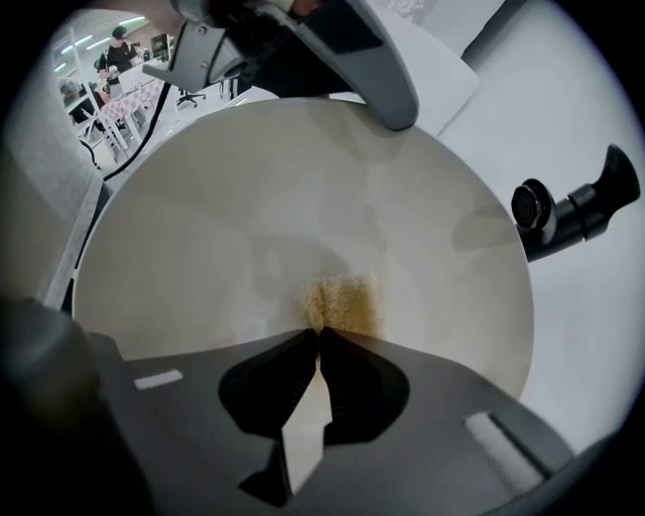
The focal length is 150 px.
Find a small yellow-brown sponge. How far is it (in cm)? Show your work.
Pixel: (343, 303)
Opposite edges: (302, 306), (379, 306)
Size in pixels = 379 - 302 = 77 px
Actual size: about 5.3 cm
Depth = focal length * actual size / size in pixels = 150 * 5.3 / 77 = 10.3 cm
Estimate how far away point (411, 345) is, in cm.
11.2
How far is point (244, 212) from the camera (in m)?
0.10
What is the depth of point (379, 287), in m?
0.11
